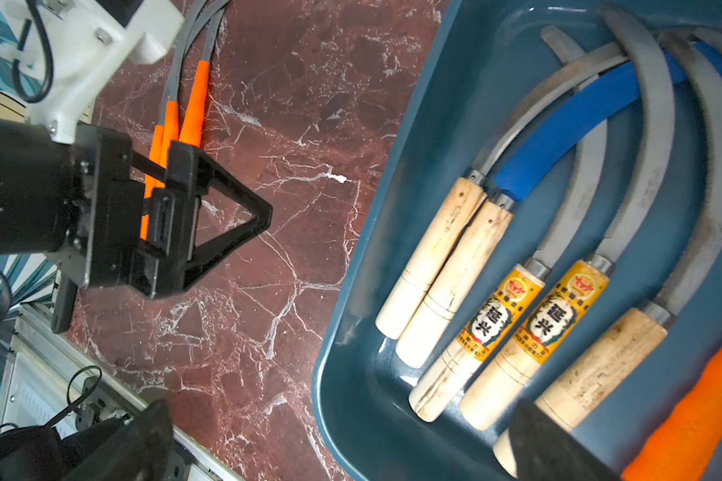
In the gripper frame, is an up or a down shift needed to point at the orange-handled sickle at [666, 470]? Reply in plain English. It's down in the gripper's frame.
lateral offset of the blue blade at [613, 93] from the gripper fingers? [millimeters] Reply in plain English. 178mm right or so.
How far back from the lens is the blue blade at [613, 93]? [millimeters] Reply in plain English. Estimated at 221mm.
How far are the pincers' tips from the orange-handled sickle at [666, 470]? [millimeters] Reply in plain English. It's 234mm.
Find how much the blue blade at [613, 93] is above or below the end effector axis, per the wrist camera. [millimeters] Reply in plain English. Estimate: 60mm up.
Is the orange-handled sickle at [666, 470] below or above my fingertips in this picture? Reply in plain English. In the picture, the orange-handled sickle at [666, 470] is below the fingertips.
